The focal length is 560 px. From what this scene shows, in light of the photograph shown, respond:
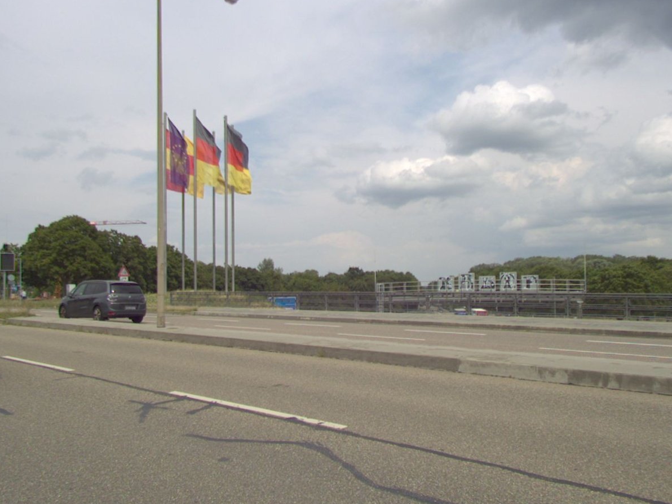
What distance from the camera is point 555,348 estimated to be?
13652 millimetres

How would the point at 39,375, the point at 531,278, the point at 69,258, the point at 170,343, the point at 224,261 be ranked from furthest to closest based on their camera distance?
the point at 69,258 → the point at 224,261 → the point at 531,278 → the point at 170,343 → the point at 39,375

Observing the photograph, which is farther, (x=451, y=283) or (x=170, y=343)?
(x=451, y=283)

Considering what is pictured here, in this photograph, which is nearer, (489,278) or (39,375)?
(39,375)

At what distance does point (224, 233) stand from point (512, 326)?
142ft

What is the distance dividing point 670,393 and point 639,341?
35.6 feet

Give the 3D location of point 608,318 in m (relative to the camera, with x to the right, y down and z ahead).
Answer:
(10.87, 2.59, 22.65)

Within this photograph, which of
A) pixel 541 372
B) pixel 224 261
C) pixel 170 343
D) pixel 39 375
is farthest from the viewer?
pixel 224 261

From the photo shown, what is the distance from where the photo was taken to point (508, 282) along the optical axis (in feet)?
160

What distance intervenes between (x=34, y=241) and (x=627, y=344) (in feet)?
256

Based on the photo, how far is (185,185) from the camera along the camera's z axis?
60776 millimetres

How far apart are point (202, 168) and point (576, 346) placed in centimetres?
5060

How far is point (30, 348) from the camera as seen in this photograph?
14.5 metres

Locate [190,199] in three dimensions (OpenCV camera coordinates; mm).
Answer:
(-17166, -6001, 66136)

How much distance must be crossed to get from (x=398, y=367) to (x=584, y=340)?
9.91 meters

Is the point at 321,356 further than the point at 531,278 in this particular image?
No

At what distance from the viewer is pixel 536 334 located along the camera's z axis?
65.4ft

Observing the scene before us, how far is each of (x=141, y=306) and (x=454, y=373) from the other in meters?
14.1

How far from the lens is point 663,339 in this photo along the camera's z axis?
17.5 m

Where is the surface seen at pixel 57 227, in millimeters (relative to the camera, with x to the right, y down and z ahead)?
(-39085, -3322, 78136)

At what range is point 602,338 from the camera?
58.8 ft

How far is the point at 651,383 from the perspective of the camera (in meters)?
6.94

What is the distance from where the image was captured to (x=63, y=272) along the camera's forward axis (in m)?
77.8
